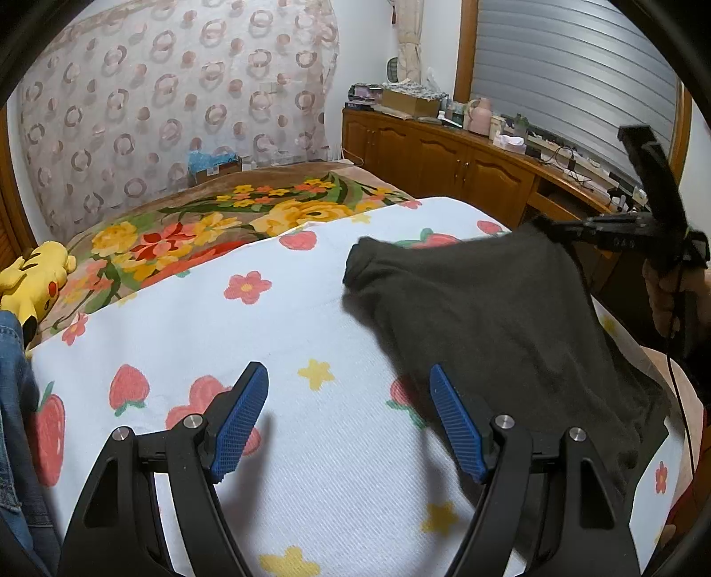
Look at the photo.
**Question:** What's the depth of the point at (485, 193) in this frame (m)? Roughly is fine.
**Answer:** It's roughly 1.16m from the lens.

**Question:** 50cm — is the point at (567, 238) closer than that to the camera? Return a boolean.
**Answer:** true

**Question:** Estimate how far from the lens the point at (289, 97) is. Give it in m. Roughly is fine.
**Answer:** It's roughly 1.46m from the lens.

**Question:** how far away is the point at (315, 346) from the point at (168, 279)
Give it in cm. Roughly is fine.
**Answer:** Somewhere around 14cm.

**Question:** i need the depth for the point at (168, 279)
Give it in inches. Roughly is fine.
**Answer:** The point at (168, 279) sits about 8in away.

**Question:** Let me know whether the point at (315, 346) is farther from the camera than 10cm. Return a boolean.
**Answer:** true

